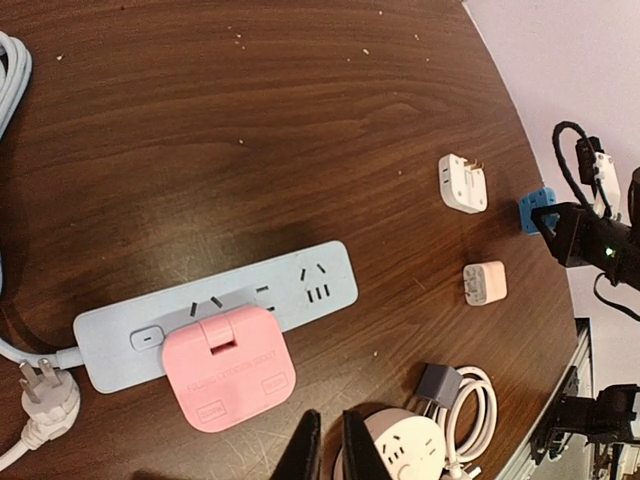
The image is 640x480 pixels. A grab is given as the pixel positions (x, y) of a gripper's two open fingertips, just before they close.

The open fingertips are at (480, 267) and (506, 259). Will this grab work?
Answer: No

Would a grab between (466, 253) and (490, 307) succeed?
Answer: Yes

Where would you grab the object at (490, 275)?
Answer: [[474, 255], [482, 309]]

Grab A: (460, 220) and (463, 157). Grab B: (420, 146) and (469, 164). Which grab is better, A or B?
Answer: A

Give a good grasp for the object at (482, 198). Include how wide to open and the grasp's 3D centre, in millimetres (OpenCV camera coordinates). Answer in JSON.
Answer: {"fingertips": [[443, 147], [469, 225]], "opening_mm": 89, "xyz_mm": [138, -68, 339]}

